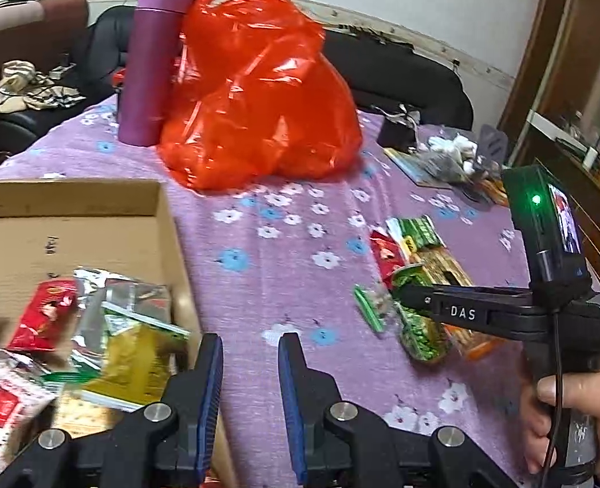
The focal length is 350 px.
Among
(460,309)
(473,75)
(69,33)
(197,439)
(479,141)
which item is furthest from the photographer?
(473,75)

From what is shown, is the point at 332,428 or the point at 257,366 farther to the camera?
the point at 257,366

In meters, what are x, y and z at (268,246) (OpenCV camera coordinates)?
(-0.029, 0.002, 0.323)

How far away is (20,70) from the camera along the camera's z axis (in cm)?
88.9

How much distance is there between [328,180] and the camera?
438 mm

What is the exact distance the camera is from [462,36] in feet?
4.87

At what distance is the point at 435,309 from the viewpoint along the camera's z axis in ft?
0.70

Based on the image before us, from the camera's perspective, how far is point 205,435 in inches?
2.86

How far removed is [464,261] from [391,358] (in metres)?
0.19

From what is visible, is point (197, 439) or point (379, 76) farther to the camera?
point (379, 76)

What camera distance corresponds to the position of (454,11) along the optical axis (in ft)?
4.61

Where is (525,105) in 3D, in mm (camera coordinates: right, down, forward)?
(1170, -690, 1418)

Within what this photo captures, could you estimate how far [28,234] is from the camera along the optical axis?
9.29 inches

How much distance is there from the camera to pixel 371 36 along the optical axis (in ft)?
4.83

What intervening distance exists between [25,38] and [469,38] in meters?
2.10

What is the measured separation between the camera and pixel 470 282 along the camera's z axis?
0.33 metres

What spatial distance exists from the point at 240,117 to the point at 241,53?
8.7cm

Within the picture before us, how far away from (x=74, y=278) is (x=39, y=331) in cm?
4.9

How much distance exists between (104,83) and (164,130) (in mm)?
1262

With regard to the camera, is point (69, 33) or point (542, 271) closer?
point (542, 271)

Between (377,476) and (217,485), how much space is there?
0.357 ft

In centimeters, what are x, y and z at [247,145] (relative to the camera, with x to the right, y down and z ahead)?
(-5.5, -10.5, 36.2)

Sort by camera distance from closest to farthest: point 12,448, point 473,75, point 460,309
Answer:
point 12,448
point 460,309
point 473,75
